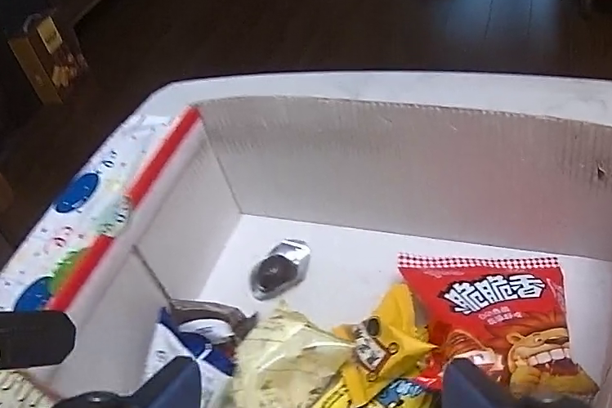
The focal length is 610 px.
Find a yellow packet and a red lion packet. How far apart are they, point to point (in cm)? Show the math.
Yellow packet: at (388, 340), depth ≈ 32.0 cm
Red lion packet: at (498, 314), depth ≈ 31.4 cm
Offset in the image plane ≈ 6.0 cm
Depth offset = 32.0 - 31.4 = 0.6 cm
Straight-line distance = sqrt(offset in the image plane^2 + depth offset^2) = sqrt(6.0^2 + 0.6^2) = 6.0 cm
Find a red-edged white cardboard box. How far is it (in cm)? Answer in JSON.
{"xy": [366, 181], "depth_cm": 39.1}
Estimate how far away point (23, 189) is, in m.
1.877
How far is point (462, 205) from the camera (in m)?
0.374
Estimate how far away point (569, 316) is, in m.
0.342
